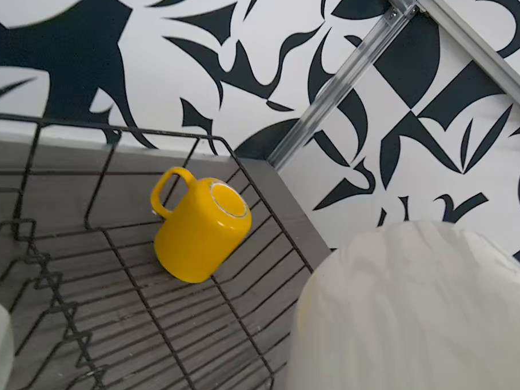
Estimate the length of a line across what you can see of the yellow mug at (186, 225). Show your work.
Real size ≈ 11.5 cm
Opposite edges: (158, 258), (224, 183)
Size in pixels = sqrt((224 - 158)^2 + (258 - 183)^2) = 100 px
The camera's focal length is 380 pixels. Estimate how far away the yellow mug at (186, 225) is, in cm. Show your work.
Distance from the camera = focal length * real size / size in pixels = 380 * 11.5 / 100 = 43.7 cm
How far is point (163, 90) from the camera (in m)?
0.583
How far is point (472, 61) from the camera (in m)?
0.714
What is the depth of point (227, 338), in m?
0.490
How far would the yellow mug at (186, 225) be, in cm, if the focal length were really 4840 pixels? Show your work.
Distance from the camera = focal length * real size / size in pixels = 4840 * 11.5 / 100 = 556.6 cm
